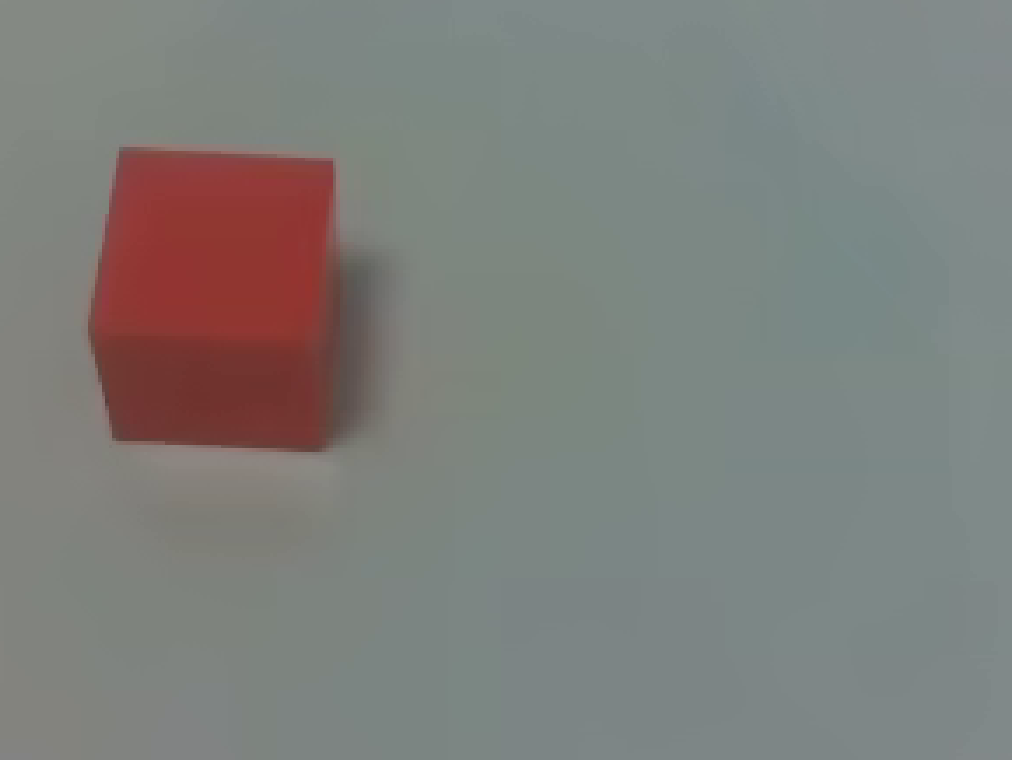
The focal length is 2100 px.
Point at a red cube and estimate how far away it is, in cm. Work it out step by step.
Location: (218, 299)
Opposite edges: (210, 447), (225, 156)
Size in the image = √((225 − 210)² + (447 − 156)²) = 291 px
Real size ≈ 5.4 cm
Distance from the camera = focal length × real size ÷ size in the image = 2100 × 5.4 ÷ 291 = 39.0 cm
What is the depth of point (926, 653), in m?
0.376
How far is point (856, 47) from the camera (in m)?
0.459
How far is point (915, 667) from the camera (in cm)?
37.4
